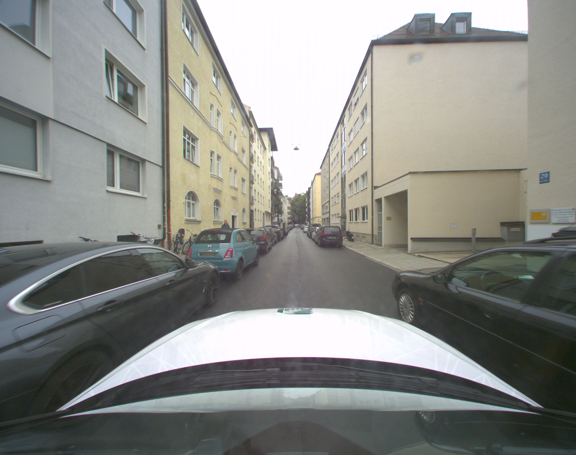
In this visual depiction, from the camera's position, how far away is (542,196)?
16.9 feet

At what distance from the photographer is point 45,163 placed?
503 centimetres

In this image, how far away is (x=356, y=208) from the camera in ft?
67.6

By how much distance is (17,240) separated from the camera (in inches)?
173

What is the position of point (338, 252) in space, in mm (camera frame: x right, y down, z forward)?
(2746, 1549, 12671)

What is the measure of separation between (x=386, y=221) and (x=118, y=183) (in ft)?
45.9

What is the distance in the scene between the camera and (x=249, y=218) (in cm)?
2658

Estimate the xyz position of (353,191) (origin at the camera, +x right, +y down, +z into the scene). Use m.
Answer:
(6.16, -3.46, 21.77)

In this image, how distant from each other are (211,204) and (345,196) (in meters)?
16.2

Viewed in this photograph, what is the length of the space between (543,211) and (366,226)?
1270cm

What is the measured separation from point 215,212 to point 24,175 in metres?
11.5

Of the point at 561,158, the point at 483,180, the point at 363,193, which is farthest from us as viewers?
the point at 363,193

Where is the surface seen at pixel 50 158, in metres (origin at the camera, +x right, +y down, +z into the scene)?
(-5.62, -1.56, 5.02)

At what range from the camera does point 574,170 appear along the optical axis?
4.53 metres

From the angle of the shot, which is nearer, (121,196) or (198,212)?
(121,196)

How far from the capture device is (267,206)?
4027cm

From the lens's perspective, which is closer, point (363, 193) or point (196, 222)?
point (196, 222)

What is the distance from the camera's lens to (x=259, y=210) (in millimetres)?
33996

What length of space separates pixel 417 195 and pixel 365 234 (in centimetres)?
770

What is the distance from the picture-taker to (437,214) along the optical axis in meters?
10.8

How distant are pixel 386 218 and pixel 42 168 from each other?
49.8ft

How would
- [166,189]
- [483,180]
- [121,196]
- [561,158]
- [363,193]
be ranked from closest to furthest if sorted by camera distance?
[561,158]
[121,196]
[166,189]
[483,180]
[363,193]

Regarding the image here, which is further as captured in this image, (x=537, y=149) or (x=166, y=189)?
(x=166, y=189)
